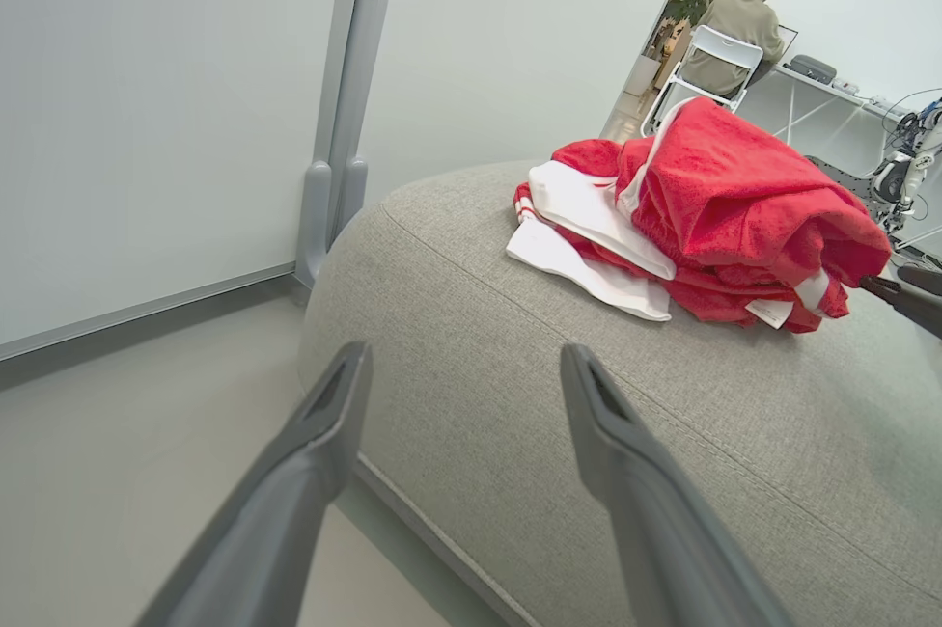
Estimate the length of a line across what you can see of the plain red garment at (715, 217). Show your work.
Actual span ≈ 23.1 cm
Edges: (582, 142), (844, 290)
Span in pixels = √((844 - 582)² + (290 - 142)²) = 301 px
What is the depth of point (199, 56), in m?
0.45
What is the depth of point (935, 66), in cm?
252.3
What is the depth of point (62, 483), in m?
0.45
